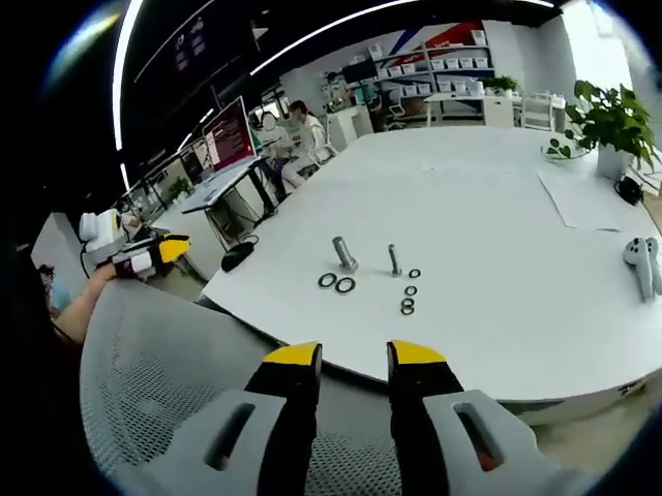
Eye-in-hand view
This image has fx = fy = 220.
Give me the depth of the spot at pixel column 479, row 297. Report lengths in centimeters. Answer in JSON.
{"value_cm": 26}
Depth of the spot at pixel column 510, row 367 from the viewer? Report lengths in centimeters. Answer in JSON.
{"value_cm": 17}
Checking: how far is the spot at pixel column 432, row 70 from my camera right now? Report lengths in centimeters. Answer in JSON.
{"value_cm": 372}
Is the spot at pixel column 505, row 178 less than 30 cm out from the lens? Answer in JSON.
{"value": false}
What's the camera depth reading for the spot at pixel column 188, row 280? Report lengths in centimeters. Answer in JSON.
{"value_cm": 251}
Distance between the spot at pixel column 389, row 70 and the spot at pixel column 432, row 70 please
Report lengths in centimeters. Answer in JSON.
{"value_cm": 117}
